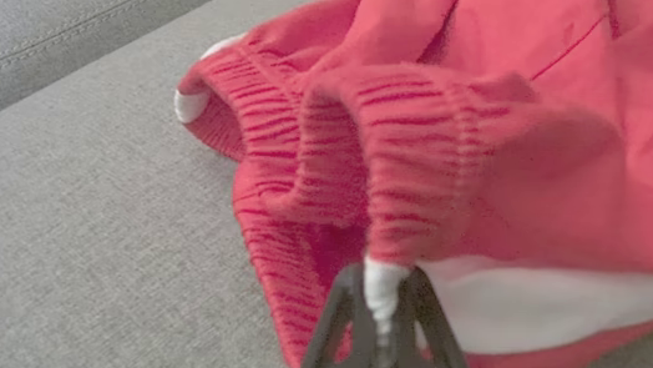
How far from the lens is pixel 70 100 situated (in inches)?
11.63

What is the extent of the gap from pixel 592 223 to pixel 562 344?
0.026 metres

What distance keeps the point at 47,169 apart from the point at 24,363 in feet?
0.320

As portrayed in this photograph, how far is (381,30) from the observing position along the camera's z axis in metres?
0.202

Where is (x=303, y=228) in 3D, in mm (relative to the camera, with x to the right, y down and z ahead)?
(-5, 11, 148)

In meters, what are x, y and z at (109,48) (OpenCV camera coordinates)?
(-0.165, -0.102, 0.489)

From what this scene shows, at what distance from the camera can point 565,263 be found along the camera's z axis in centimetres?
12.1

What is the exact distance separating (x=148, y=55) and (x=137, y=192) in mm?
117

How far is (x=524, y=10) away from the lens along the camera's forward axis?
204 millimetres

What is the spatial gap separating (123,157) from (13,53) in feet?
0.902

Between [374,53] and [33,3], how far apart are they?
1.239 feet

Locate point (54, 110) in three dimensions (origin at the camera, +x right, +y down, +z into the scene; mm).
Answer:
(-123, -33, 290)

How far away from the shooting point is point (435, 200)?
0.101 meters

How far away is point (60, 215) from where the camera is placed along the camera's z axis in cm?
22.2

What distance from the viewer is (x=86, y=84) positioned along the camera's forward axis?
305mm

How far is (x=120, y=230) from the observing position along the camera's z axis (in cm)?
20.8

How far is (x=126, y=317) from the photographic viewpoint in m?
0.178
